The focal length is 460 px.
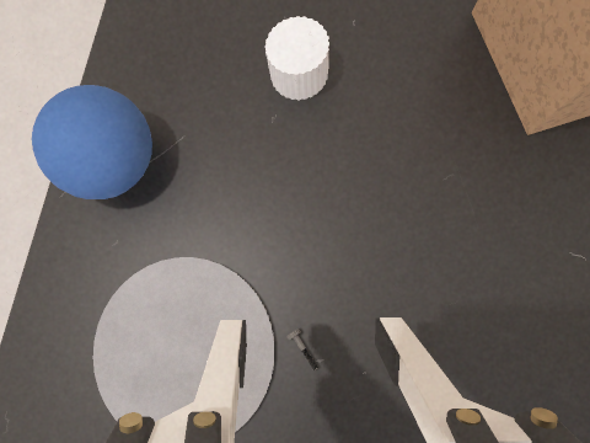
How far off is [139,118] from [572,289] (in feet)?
0.728

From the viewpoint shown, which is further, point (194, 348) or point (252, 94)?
point (252, 94)

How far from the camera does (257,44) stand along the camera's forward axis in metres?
0.260

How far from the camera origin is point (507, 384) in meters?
0.219

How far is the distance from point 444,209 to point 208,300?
0.128 metres

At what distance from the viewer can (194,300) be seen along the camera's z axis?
9.02 inches

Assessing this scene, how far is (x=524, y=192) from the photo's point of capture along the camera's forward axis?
23.6 cm

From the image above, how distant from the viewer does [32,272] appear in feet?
0.789

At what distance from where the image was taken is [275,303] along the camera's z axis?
0.231 m

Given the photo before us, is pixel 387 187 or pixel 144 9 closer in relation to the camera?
pixel 387 187

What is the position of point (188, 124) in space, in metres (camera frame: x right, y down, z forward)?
(-0.060, -0.054, 0.253)

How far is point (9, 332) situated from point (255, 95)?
0.612 feet

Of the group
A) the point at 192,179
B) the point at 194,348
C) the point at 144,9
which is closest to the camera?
the point at 194,348

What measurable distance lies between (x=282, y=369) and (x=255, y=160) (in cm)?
10.9

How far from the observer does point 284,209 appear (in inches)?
9.46

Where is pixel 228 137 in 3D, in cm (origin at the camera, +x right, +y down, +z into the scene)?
(-3.7, -4.7, 25.0)

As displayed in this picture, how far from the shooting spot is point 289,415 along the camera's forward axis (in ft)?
0.722

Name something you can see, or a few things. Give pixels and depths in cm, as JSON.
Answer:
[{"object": "coaster", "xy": [176, 337], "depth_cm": 22.6}, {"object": "bolt", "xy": [302, 347], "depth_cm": 22.1}, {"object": "ball", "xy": [91, 142], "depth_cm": 19.7}, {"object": "cap", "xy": [298, 57], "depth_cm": 22.7}]
